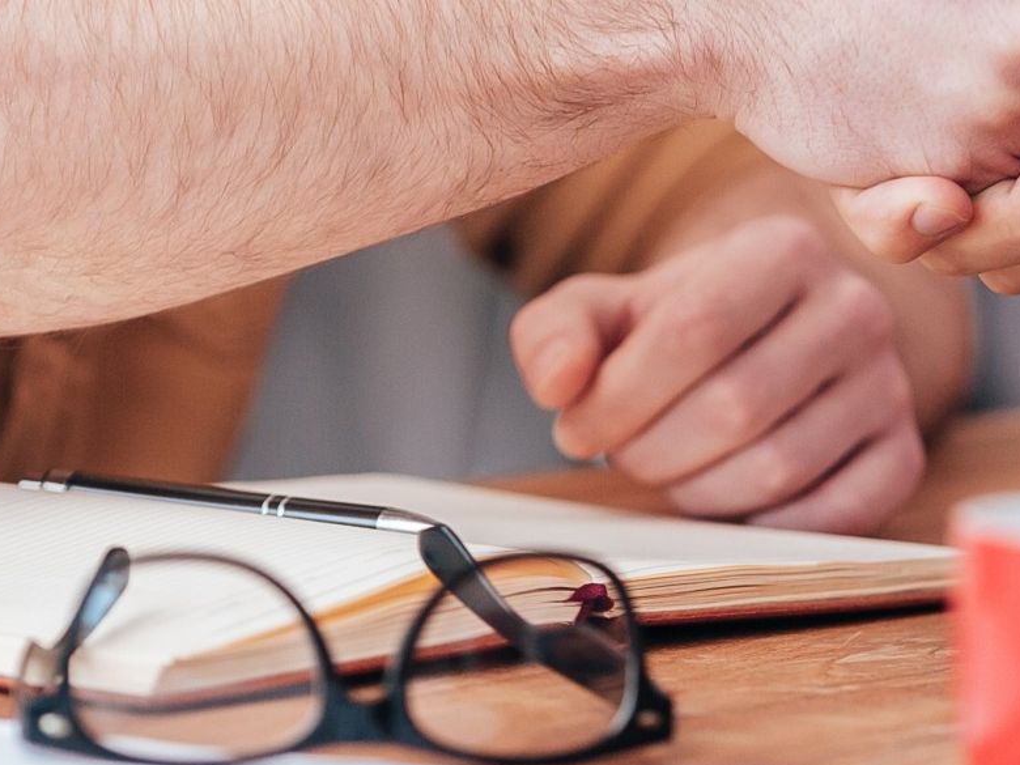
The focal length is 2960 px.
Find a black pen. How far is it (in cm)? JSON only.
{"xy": [233, 497], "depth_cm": 77.1}
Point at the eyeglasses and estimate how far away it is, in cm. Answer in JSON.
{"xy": [288, 688], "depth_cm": 61.2}
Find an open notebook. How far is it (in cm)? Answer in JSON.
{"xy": [47, 547], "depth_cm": 73.4}
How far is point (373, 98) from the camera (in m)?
0.818
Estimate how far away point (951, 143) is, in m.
0.853
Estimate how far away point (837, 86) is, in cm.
84.5
